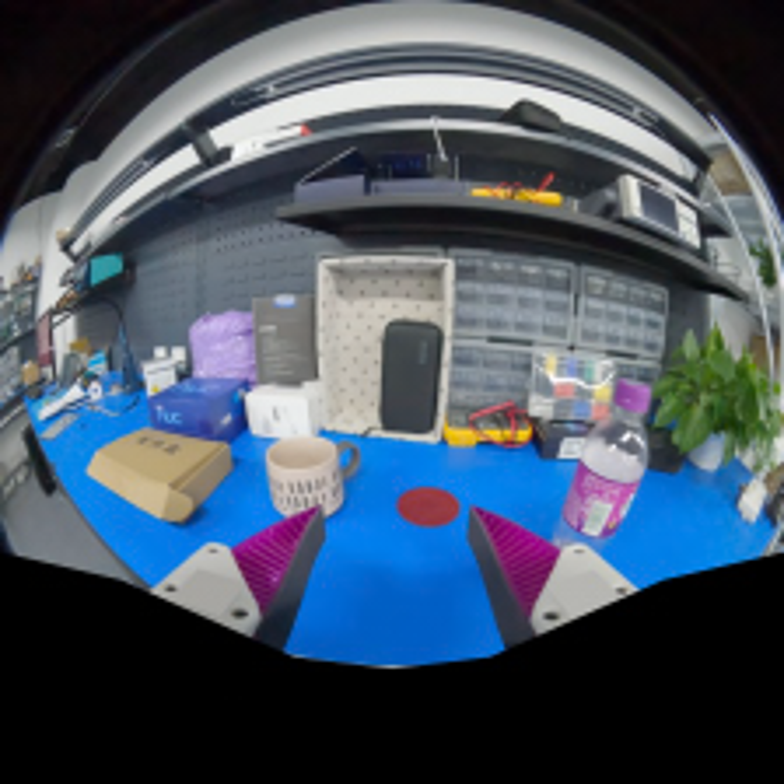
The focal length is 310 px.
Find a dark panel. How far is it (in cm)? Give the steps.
Location: (386, 351)
Endpoints: (413, 323), (413, 432)
Span in the image = 432 - 323 = 109 px
Physical span ~ 20.8 cm
Depth = focal length * physical span / span in the image = 310 * 20.8 / 109 = 59.2 cm
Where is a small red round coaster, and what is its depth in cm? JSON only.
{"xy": [428, 505], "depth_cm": 40.7}
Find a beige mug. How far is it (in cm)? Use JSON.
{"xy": [309, 474], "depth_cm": 33.9}
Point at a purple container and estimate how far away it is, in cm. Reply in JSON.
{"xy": [222, 348], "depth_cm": 63.3}
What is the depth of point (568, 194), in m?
0.575
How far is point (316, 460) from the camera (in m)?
0.424
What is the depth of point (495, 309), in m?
0.578
